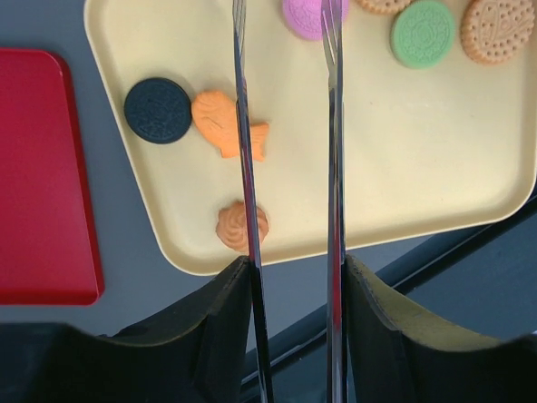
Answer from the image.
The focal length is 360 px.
If this photo were rotated a quarter turn clockwise, which part would the yellow tray at pixel (435, 181) end up in, bottom or top?
(A) top
(B) bottom
B
Suppose the robot wants the tan dotted cookie at pixel (496, 27) to leave its view as fast as possible. Should it rotate the camera right or left?
(A) left
(B) right
A
Would pulling the green cookie at pixel (423, 33) to the right bring it closer to the centre of the photo?
(A) yes
(B) no
B
Moving the flat red lid at pixel (36, 181) which way, right or left, would make it less off-centre in the picture?
(A) left
(B) right
B
If this photo were rotated 180 degrees, which side would the yellow tray at pixel (435, 181) be on, right or left?
(A) right
(B) left
B
Would 'it's to the left of the small ridged orange cookie at pixel (231, 227)' be a correct hint for locating the tan dotted cookie at pixel (496, 27) in this photo?
(A) yes
(B) no
B
